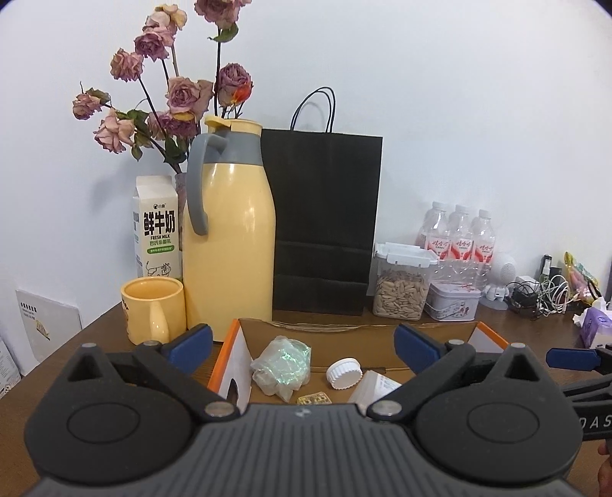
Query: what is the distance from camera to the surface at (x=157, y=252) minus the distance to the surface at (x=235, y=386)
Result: Around 7.8 in.
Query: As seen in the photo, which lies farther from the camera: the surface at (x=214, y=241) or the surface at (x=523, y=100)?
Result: The surface at (x=523, y=100).
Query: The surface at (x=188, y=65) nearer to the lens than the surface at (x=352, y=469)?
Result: No.
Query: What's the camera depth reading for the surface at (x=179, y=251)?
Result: Around 18.9 in.
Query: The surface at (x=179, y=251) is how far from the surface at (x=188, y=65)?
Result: Around 17.4 in.
